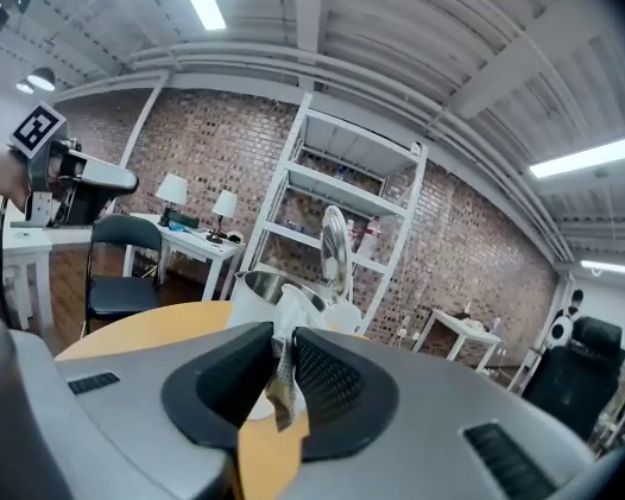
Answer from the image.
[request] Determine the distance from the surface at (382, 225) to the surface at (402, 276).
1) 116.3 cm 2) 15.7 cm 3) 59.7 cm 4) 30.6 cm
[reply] 3
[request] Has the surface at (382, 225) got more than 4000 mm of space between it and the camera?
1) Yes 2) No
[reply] 2
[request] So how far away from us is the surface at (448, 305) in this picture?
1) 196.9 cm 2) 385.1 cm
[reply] 1
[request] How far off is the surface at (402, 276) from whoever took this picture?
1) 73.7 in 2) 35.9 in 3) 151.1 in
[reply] 1
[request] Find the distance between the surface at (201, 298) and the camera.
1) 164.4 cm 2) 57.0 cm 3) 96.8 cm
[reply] 1
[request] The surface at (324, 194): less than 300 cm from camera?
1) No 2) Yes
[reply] 2
